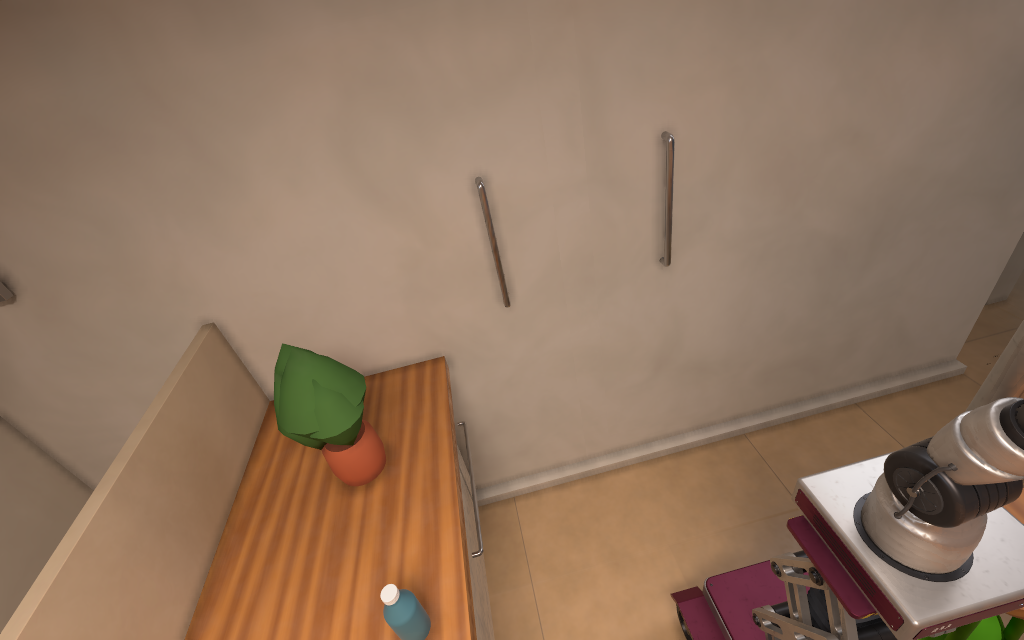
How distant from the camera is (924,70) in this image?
57.43 inches

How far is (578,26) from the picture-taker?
1217mm

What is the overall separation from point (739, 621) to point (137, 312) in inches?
84.67

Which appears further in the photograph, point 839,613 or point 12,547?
point 12,547

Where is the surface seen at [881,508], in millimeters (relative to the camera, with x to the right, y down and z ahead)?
(633, 323, 779)

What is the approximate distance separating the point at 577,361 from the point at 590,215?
0.640 m

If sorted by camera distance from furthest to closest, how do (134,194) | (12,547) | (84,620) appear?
(12,547), (134,194), (84,620)

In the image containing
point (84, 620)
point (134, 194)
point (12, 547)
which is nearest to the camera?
point (84, 620)

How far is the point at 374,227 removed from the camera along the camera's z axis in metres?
1.424

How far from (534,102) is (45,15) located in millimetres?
1146

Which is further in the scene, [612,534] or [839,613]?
[612,534]

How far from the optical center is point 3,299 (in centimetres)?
130.2

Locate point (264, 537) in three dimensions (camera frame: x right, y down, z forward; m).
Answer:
(-0.685, 0.602, 1.260)

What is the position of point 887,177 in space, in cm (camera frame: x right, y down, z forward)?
(137.2, -52.1, 166.3)

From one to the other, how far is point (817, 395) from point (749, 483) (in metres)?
0.646

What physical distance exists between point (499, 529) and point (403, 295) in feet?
4.073

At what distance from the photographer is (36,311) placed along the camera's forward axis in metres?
1.382

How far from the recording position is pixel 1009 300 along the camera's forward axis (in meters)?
2.695

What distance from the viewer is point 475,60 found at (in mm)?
1218

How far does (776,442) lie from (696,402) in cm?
45.9

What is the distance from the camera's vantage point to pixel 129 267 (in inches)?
53.49

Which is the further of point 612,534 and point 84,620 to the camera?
point 612,534

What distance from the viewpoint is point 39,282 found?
4.385 feet
